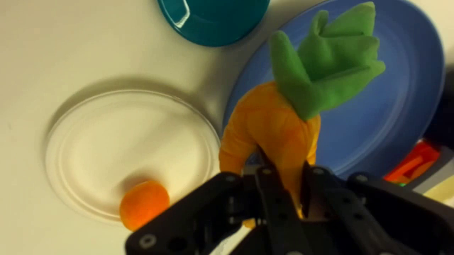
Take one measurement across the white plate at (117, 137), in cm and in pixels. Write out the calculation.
True span ≈ 17.7 cm
Edge pixels: (52, 186), (204, 117)
Span in pixels = √((204 - 52)² + (186 - 117)²) = 167 px
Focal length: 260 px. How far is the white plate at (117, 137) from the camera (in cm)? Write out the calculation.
Distance = focal length · true span / span in pixels = 260 · 17.7 / 167 = 27.6 cm
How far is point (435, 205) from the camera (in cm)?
10.1
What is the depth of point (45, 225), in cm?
30.8
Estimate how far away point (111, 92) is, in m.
0.246
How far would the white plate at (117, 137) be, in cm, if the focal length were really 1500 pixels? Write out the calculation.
Distance = focal length · true span / span in pixels = 1500 · 17.7 / 167 = 159.0 cm
